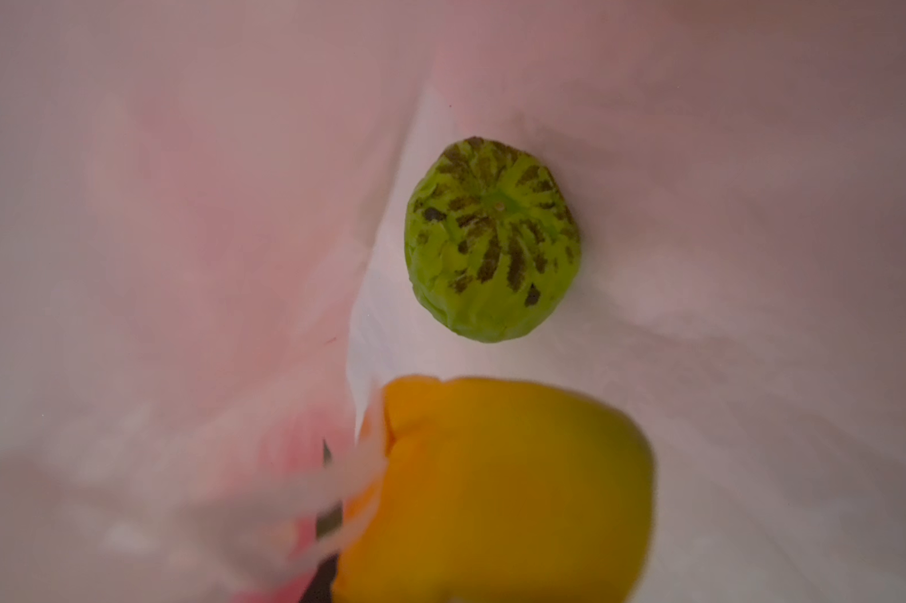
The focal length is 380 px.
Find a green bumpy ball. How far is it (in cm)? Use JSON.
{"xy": [493, 239], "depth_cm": 12.0}
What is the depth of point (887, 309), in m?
0.079
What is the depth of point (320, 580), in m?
0.065
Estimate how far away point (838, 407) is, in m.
0.093
